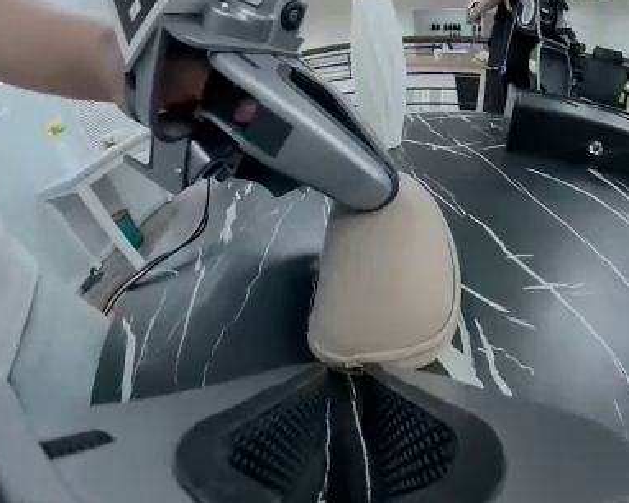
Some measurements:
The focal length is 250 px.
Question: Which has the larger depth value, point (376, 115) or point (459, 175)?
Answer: point (376, 115)

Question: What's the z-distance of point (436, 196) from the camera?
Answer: ~9.0 in

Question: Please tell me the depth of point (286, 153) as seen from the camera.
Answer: ~4.3 in

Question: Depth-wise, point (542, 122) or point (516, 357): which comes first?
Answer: point (516, 357)

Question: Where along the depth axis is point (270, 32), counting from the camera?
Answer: ~4.3 in

